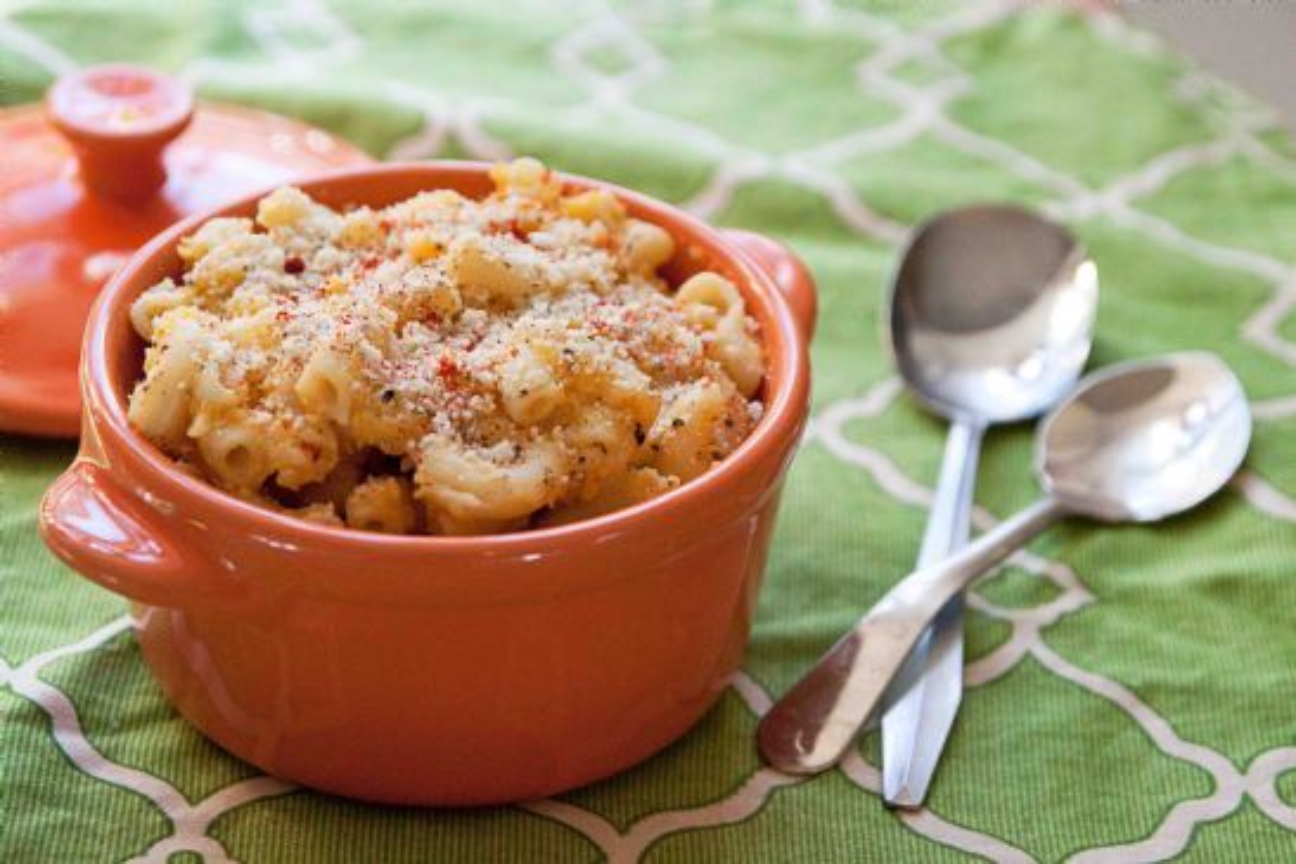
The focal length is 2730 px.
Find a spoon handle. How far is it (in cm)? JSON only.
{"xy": [939, 642], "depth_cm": 50.1}
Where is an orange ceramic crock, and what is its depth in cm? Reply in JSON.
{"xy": [432, 604], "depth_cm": 42.4}
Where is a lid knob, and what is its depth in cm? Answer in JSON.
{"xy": [119, 124], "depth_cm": 54.3}
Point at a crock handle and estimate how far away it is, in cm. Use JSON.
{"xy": [119, 543], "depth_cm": 43.5}
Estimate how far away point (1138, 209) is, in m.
0.640
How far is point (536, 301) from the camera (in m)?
0.472
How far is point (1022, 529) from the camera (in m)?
0.527
